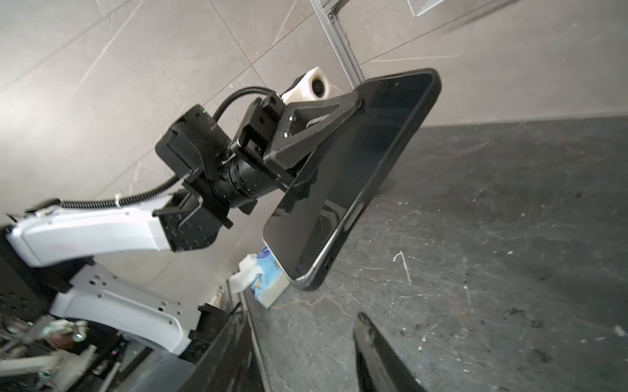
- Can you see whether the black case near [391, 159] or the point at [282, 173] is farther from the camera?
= point at [282, 173]
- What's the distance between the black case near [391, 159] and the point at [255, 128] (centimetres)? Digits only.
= 11.9
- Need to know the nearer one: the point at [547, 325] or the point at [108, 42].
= point at [547, 325]
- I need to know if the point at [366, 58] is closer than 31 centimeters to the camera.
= No.
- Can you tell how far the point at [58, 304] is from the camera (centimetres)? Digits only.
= 29.5
